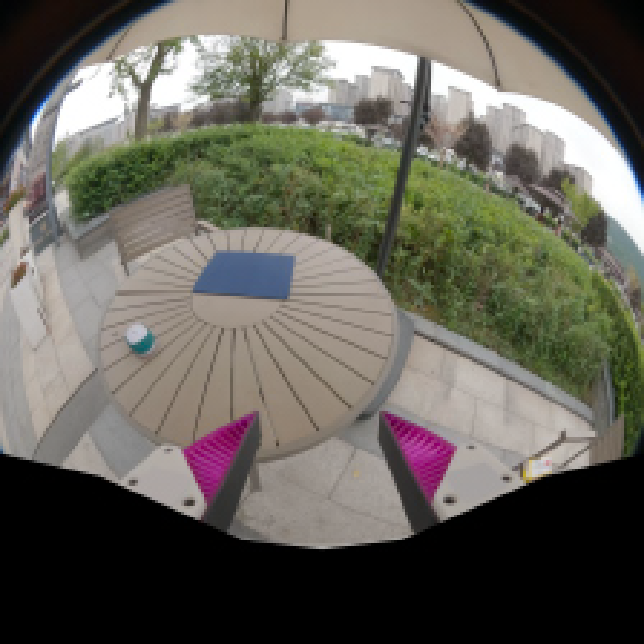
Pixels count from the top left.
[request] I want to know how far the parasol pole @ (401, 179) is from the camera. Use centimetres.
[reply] 88
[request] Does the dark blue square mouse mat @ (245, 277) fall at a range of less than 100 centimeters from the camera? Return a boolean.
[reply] true
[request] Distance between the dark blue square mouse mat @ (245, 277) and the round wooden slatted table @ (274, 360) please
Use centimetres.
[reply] 28
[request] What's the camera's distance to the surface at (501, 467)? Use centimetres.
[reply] 7
